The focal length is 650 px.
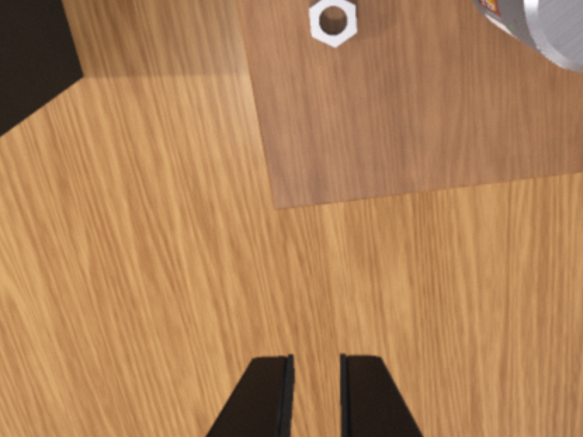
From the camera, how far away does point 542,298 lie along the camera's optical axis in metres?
1.17

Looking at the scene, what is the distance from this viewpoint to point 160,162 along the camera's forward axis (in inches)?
42.75

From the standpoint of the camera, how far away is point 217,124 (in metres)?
1.05

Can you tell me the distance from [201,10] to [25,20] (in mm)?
244

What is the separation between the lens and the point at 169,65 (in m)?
1.02

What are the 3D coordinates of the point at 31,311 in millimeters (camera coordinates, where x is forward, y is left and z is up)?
(1219, 470, -169)

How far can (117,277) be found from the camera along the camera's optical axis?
3.880ft

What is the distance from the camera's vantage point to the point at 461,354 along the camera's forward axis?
1231 mm

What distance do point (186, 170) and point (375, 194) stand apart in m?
0.70

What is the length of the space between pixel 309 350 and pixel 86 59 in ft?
2.10

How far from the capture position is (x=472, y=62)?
389 mm

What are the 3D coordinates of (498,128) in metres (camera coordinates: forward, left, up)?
(0.406, -0.130, 0.057)

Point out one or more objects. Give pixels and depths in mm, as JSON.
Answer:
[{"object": "can", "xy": [582, 11], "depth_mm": 259}, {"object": "nut", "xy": [339, 34], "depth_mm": 373}]

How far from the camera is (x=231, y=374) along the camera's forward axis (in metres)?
1.27
